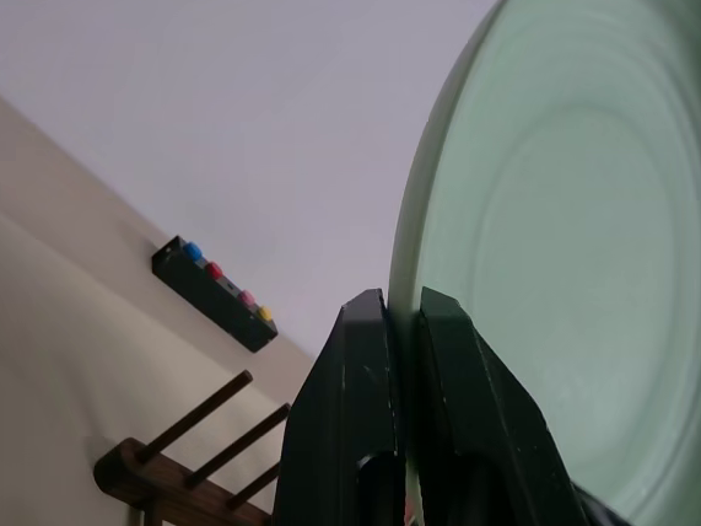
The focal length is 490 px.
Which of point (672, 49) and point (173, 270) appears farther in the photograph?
point (173, 270)

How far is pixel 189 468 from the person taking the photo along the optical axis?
337 mm

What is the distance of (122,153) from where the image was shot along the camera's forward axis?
0.549 metres

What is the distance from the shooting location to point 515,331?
0.430ft

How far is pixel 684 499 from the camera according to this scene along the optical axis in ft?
0.559

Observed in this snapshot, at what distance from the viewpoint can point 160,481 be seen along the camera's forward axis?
27.6 centimetres

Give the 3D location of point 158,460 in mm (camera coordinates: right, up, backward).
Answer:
(-115, -119, -289)

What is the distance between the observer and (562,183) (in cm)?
14.1

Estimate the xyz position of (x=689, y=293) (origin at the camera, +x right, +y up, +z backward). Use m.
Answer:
(0.135, -0.012, -0.190)

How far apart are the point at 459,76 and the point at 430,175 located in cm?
2.1

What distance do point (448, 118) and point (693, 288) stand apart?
0.532 ft

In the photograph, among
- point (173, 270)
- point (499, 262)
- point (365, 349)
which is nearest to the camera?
point (365, 349)

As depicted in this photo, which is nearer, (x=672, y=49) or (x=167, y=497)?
(x=672, y=49)

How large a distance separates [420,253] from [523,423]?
3.2 cm

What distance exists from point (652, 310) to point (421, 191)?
13.7cm

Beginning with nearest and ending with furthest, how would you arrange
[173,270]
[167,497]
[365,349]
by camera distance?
[365,349], [167,497], [173,270]

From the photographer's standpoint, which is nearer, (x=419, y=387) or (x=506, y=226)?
(x=419, y=387)

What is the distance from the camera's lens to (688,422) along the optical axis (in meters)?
0.183

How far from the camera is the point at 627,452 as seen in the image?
0.550ft

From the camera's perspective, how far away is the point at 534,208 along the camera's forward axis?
13.4 centimetres

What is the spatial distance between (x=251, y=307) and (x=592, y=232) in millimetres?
485

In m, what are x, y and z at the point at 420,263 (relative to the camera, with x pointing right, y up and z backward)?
(0.012, 0.000, -0.084)

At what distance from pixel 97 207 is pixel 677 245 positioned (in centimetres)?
50.8
